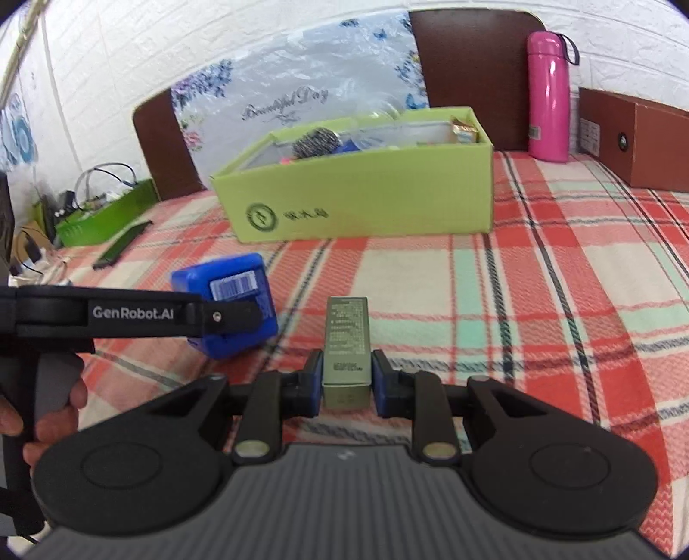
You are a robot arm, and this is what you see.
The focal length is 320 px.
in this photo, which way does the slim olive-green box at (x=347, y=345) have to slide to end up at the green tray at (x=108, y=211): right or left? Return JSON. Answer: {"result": "left"}
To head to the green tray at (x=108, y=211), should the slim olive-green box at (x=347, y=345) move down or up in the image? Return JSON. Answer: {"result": "up"}
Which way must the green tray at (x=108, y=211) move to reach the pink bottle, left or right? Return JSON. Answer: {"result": "right"}
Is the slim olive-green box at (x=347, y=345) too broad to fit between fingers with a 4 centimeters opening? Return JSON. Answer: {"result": false}
